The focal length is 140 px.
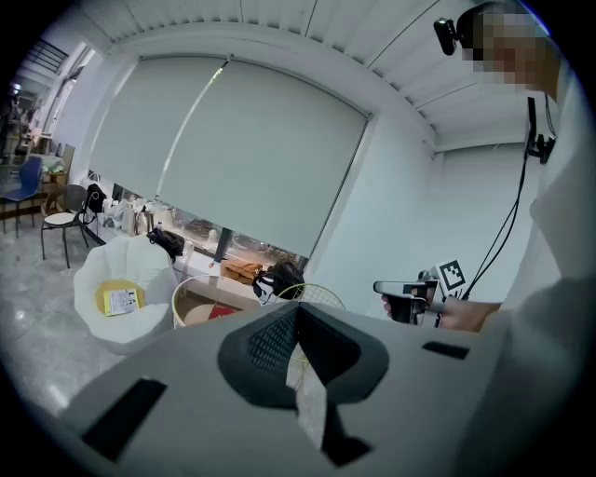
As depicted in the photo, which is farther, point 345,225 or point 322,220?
point 322,220

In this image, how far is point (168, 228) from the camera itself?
4.547ft

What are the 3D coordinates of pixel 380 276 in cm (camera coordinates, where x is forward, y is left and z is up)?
(133.1, -88.0, -42.9)

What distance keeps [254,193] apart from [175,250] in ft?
2.92

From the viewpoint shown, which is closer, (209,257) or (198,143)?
(198,143)

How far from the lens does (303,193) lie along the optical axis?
4.299ft

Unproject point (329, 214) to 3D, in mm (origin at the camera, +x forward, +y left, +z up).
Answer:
(1402, -326, 215)

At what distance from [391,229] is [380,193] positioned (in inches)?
15.10

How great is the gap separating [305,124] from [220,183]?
1.01m

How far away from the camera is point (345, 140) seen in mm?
1275

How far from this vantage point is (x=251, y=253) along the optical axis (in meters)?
1.67

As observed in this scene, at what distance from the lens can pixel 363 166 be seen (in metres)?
1.12

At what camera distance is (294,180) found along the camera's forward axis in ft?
4.17

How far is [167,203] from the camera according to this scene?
109.0 centimetres

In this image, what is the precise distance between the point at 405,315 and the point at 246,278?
1.21 meters

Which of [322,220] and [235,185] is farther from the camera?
[322,220]

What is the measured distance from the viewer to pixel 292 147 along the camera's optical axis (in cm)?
120.3

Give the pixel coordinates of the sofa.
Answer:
(99, 271)
